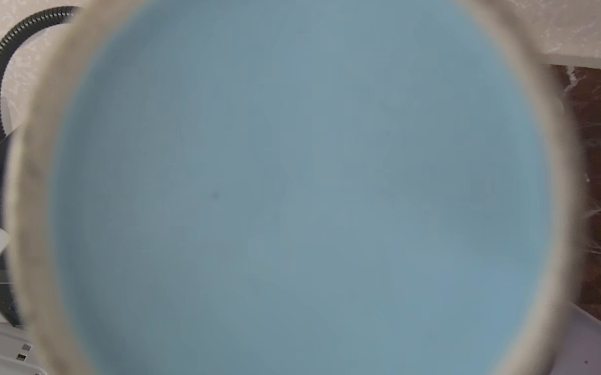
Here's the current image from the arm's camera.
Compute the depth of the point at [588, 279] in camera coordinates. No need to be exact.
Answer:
14 in
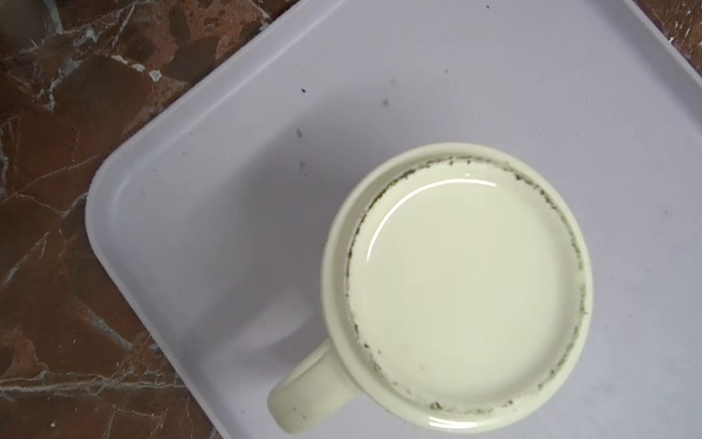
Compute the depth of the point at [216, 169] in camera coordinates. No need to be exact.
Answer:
8 in
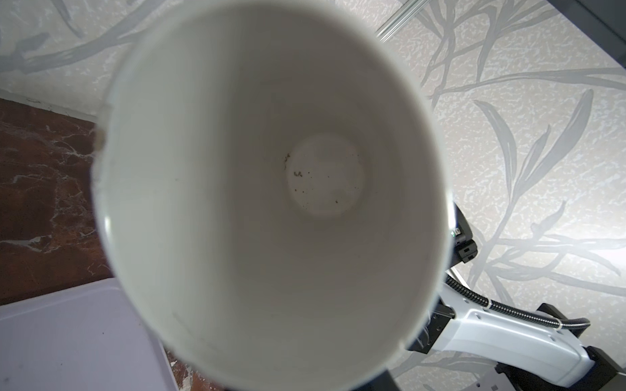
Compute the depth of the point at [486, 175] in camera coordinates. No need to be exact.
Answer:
25 in
